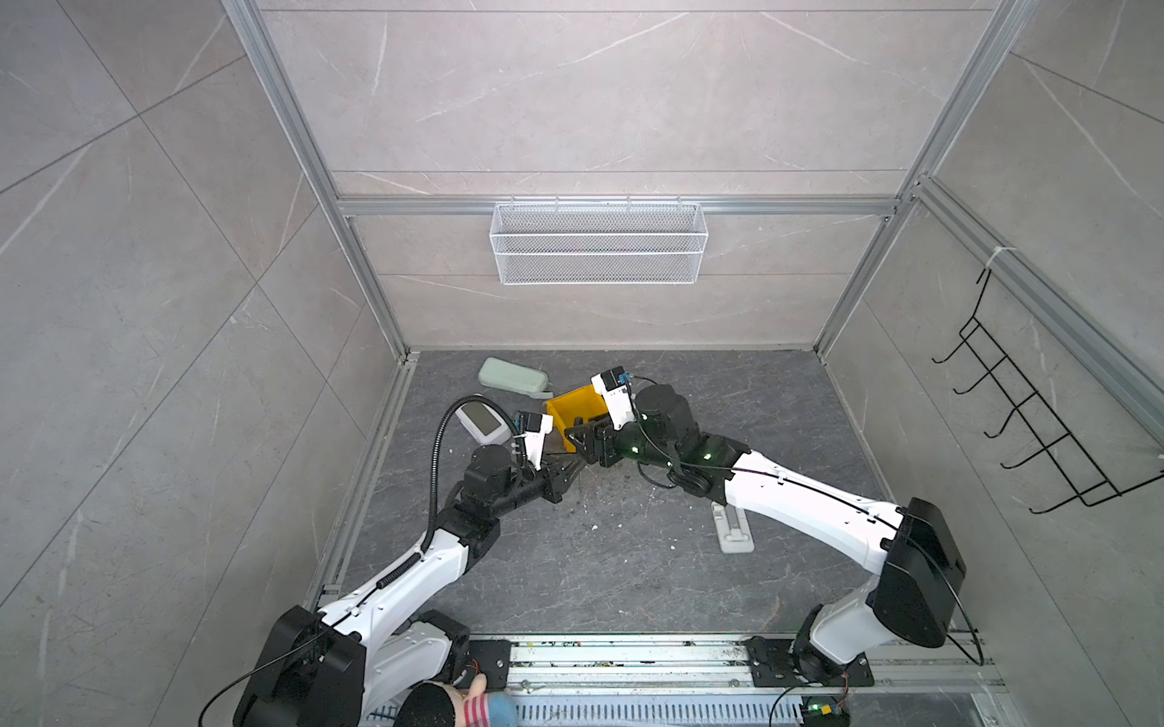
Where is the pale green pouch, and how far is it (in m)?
(516, 377), 1.131 m
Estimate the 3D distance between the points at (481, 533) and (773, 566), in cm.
58.5
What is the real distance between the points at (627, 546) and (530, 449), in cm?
32.4
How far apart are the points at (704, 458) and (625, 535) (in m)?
0.390
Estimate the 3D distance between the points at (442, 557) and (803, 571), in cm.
68.5
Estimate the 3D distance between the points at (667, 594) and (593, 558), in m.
0.154
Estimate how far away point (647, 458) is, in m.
0.647
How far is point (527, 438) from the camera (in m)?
0.714
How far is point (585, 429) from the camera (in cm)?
67.7
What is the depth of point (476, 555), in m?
0.611
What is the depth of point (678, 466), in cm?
59.2
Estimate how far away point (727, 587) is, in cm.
83.6
